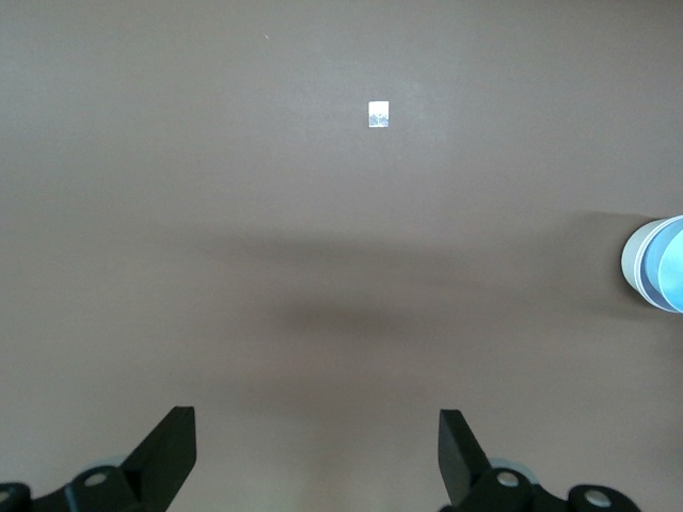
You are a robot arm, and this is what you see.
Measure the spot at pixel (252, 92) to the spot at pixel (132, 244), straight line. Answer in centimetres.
about 26.2 cm

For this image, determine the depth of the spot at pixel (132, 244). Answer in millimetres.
about 562 mm

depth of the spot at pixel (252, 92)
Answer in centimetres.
about 50.8 cm

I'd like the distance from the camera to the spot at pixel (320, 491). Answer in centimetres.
about 64.8 cm

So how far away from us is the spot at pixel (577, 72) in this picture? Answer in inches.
about 19.2 in

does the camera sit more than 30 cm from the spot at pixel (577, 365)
yes

